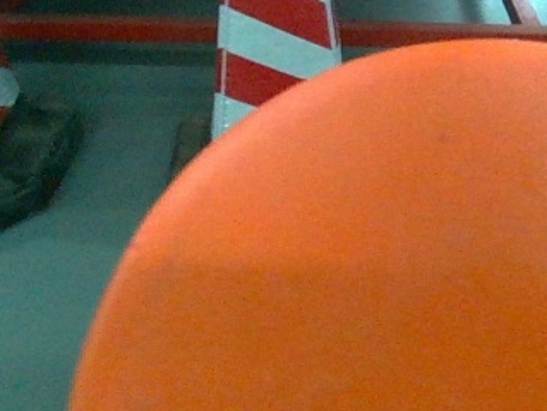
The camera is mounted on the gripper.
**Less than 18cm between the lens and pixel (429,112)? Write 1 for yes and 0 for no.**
1

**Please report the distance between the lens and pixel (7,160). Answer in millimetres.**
approximately 1097mm

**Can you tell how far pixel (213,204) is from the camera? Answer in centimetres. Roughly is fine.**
approximately 8cm

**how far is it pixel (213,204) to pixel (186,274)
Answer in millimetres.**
approximately 9mm

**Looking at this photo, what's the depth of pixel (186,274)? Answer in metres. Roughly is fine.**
approximately 0.08m

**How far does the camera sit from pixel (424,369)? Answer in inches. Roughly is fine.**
approximately 3in

